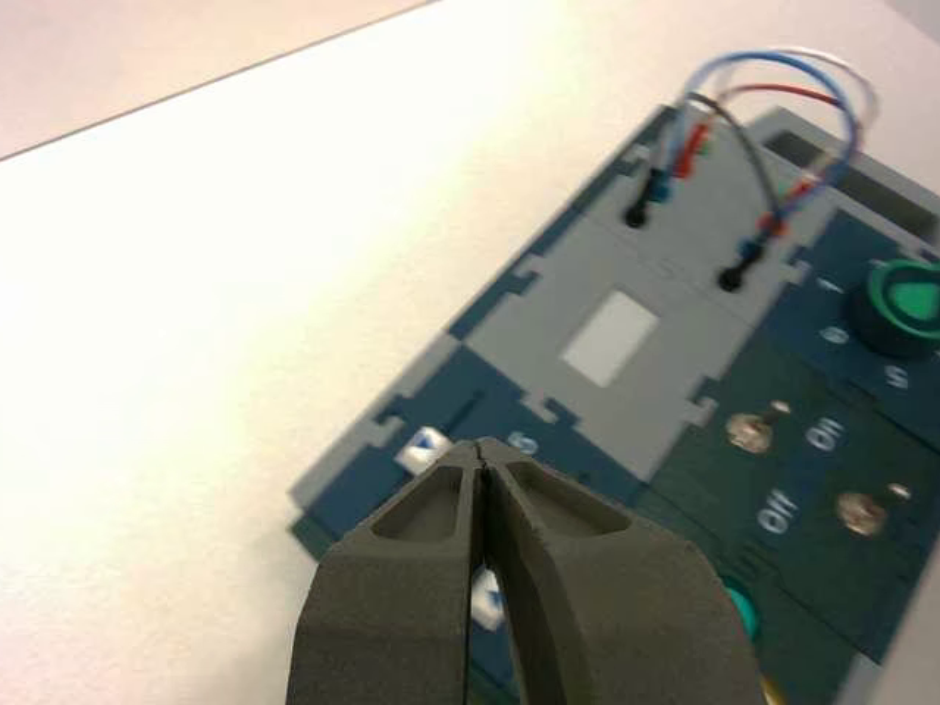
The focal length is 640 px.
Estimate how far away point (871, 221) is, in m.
0.336
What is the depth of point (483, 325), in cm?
29.5
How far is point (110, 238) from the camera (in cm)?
40.8
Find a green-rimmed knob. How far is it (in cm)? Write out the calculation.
Location: (906, 312)
Edges: (911, 261), (915, 358)
Apparent span = sqrt((915 - 911)^2 + (358 - 261)^2) = 97 px
Real span: about 4.7 cm
Distance = focal length * real span / apparent span = 640 * 4.7 / 97 = 31.0 cm
